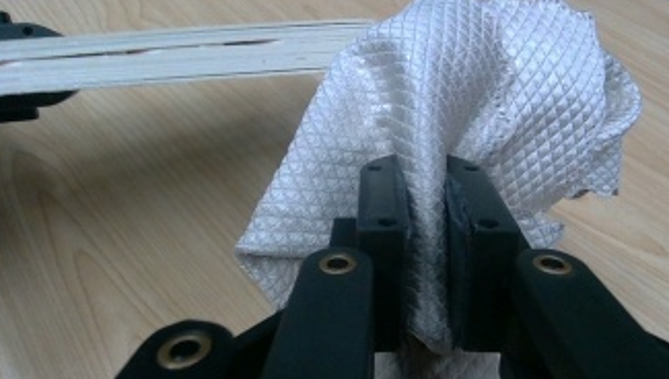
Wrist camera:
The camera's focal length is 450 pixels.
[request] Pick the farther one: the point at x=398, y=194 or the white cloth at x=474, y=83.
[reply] white cloth at x=474, y=83
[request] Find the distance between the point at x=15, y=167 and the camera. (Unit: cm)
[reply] 27.2
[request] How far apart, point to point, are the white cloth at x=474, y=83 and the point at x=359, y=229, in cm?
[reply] 5.4
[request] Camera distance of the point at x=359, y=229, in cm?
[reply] 7.6
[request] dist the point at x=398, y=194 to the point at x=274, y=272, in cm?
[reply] 4.3
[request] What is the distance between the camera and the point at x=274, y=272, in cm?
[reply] 11.3
